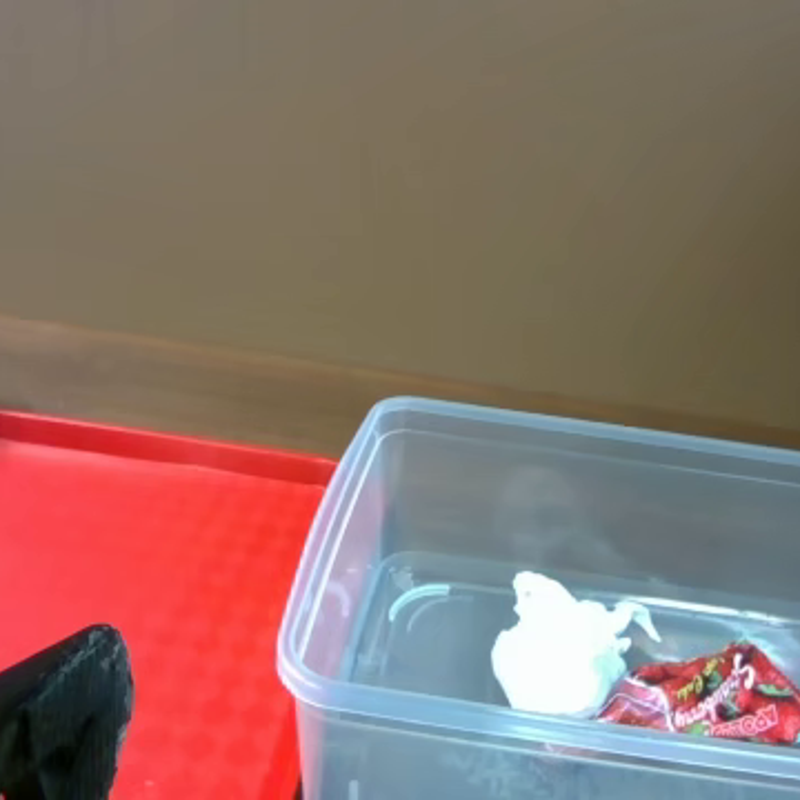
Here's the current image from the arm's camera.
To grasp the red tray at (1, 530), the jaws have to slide left.
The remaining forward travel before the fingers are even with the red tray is 23.9 cm.
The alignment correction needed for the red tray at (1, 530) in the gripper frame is 25.1 cm to the left and 14.8 cm down.
